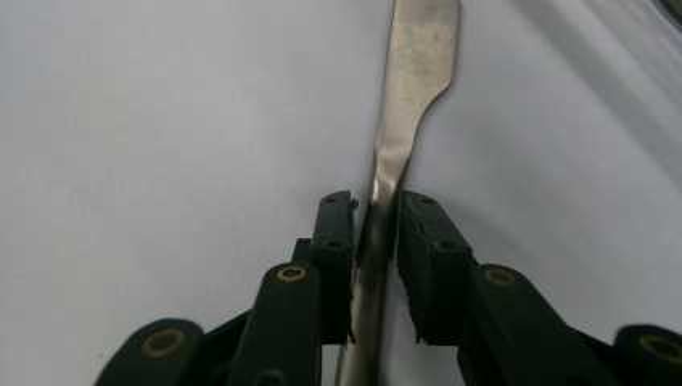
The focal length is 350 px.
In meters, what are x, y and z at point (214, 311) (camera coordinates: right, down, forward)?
(-0.041, 0.038, 0.114)

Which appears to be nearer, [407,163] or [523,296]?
[523,296]

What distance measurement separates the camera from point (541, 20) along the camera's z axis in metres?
0.105

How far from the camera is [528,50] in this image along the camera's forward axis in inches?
4.15

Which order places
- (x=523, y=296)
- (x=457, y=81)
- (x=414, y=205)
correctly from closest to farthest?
(x=523, y=296), (x=414, y=205), (x=457, y=81)

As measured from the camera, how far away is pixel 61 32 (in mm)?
109

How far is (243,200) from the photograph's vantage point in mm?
111

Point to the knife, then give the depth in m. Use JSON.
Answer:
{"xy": [419, 66], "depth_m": 0.104}

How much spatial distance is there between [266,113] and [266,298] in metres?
0.064

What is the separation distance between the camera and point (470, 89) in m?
0.107

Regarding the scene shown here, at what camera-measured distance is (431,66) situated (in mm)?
105

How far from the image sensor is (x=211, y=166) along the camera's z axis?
0.110 m

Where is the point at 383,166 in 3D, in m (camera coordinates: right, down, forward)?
(0.013, -0.009, 0.108)

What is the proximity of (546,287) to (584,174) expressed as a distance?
3.7 centimetres

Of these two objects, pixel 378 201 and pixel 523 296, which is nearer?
pixel 523 296

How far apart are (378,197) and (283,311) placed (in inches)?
1.85

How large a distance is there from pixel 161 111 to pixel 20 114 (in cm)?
4.6

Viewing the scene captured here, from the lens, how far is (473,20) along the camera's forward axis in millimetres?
105
